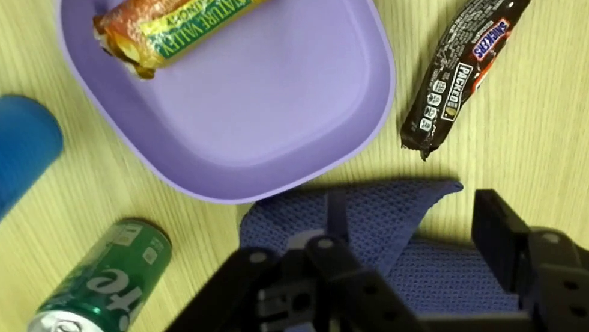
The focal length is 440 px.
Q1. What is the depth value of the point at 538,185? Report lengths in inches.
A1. approximately 12.3 in

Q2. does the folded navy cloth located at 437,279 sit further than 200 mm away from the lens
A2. yes

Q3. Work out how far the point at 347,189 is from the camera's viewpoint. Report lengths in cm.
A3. approximately 32.6 cm

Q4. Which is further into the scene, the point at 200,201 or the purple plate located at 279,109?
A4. the point at 200,201

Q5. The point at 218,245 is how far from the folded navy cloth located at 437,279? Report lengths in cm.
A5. approximately 18.1 cm

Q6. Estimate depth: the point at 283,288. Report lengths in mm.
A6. approximately 116 mm

